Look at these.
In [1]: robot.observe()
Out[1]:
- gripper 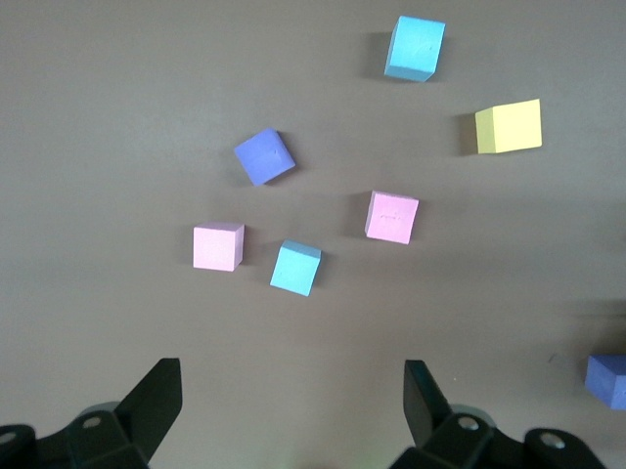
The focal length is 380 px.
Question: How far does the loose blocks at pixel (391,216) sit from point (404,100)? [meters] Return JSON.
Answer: {"result_m": 0.177}

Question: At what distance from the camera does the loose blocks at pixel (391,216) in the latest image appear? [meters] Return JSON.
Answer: {"result_m": 0.532}

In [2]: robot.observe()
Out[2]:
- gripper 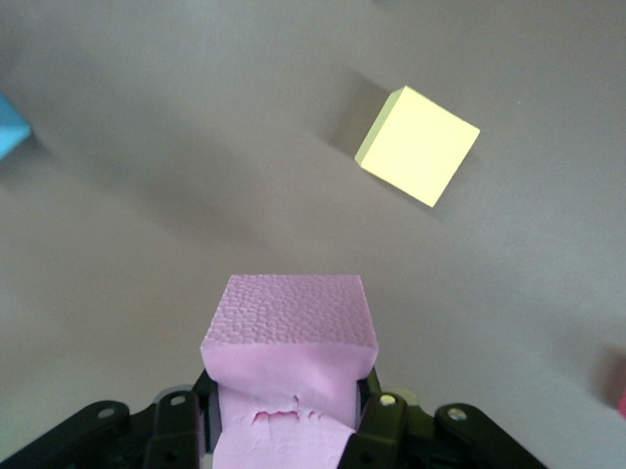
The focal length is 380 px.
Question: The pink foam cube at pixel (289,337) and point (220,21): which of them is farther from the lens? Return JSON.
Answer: {"result": "point (220,21)"}

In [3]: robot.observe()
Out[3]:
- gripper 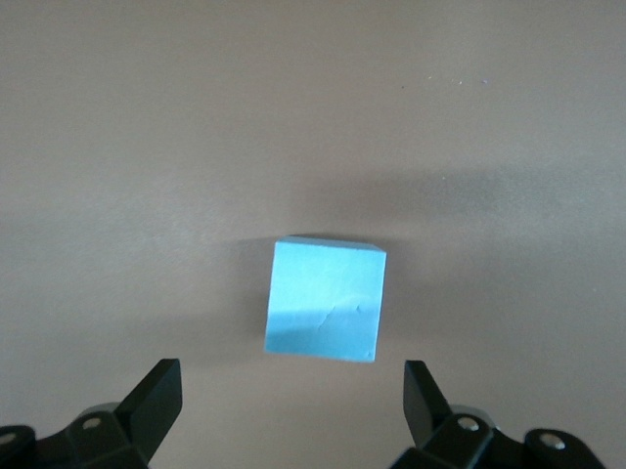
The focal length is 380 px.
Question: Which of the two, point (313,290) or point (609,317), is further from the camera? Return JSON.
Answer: {"result": "point (609,317)"}

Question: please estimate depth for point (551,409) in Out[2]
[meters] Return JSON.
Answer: {"result_m": 0.388}

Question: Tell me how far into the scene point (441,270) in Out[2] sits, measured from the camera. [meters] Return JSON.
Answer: {"result_m": 0.349}

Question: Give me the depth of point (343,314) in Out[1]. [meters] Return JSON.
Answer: {"result_m": 0.627}

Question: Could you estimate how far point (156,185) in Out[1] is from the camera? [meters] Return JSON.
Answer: {"result_m": 0.597}

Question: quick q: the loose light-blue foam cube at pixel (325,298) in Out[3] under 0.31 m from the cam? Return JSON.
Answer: {"result": true}

